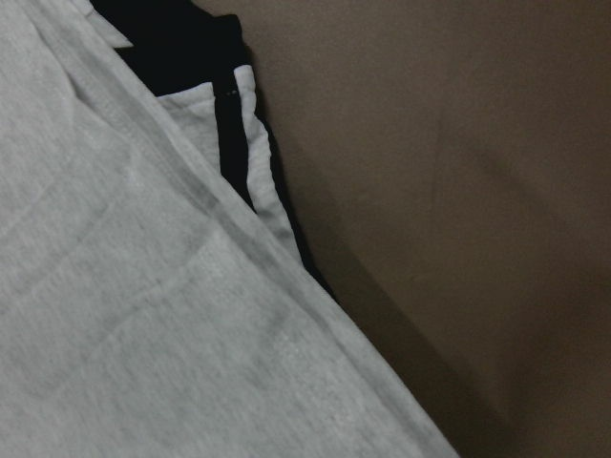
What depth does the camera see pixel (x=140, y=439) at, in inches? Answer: ~6.9 in
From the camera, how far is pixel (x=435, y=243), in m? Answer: ~0.163 m
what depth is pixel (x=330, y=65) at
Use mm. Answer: ~172 mm
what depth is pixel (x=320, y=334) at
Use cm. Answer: ~16.3 cm
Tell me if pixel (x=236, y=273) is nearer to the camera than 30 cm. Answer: yes
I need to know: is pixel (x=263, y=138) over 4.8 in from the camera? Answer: yes
